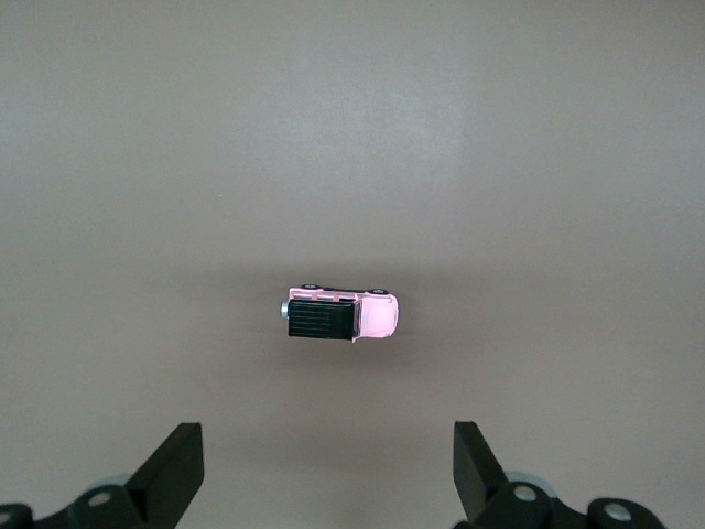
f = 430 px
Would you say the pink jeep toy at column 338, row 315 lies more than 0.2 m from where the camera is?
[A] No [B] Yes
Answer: B
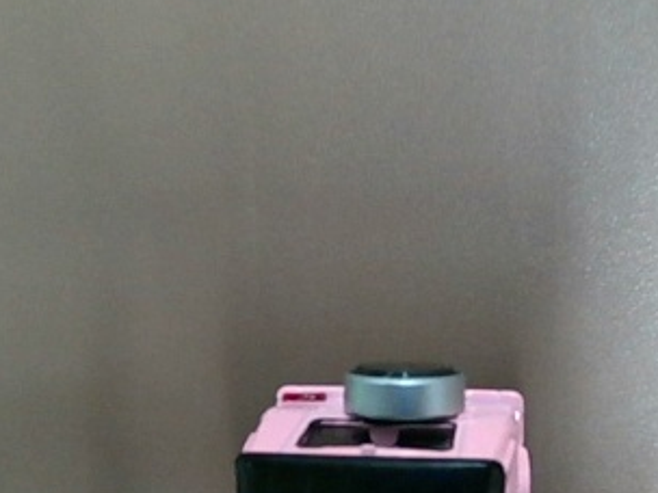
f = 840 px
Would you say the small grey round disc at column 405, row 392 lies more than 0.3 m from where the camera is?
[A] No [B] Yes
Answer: A
